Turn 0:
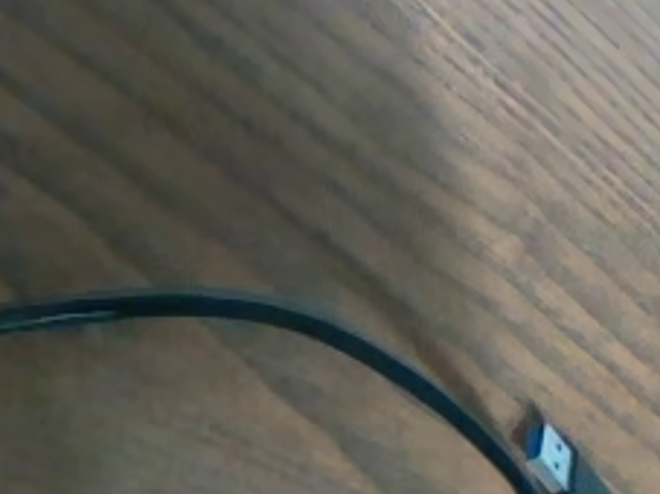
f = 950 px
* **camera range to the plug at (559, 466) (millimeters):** 210
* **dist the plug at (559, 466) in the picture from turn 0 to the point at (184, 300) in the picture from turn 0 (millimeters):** 92
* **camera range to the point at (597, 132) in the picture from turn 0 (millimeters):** 249
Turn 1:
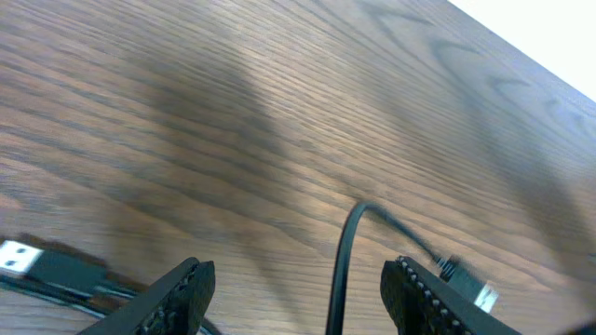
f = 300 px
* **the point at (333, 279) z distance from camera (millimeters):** 199
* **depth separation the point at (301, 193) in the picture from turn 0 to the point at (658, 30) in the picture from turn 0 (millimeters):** 65
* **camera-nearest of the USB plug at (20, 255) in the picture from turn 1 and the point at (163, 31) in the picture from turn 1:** USB plug at (20, 255) in the picture from turn 1
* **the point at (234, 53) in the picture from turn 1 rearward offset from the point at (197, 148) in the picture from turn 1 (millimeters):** 32
